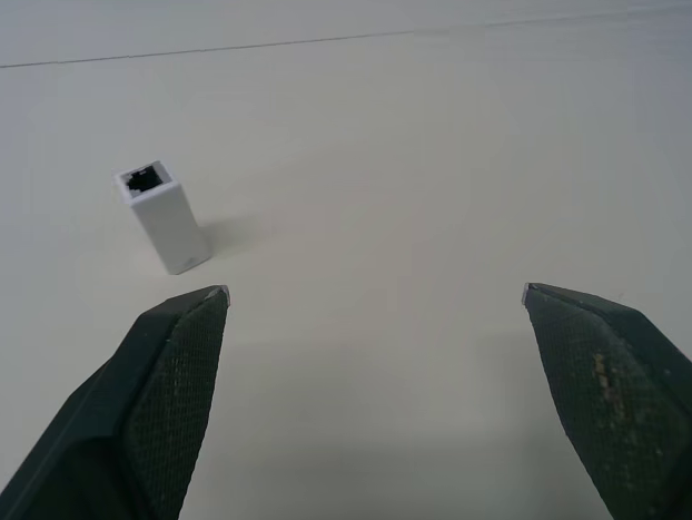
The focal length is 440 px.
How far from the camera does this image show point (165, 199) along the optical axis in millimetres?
147

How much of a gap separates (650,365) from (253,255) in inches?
5.23

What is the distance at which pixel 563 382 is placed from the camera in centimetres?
8.4

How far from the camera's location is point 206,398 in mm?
85

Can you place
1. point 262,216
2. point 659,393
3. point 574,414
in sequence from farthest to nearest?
point 262,216
point 574,414
point 659,393

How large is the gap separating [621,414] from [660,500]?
12 mm

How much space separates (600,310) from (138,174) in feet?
0.464

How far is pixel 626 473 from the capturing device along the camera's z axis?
0.065 metres

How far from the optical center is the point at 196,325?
0.081m

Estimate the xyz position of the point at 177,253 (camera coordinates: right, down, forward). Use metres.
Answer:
(-0.062, -0.002, 0.161)

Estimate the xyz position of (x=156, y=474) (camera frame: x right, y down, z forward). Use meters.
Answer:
(-0.027, 0.031, 0.063)

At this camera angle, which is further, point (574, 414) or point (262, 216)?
point (262, 216)

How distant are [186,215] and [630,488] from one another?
14.3 cm

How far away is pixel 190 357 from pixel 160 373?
0.012 m

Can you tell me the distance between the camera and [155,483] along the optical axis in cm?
6.2

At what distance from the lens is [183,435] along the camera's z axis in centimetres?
7.2

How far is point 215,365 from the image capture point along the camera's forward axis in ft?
0.298

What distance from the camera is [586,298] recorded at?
0.082 metres

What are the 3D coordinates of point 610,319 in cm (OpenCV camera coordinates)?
(4.3, 1.0, 7.1)

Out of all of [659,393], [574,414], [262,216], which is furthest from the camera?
[262,216]

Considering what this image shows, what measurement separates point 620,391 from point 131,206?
0.461ft
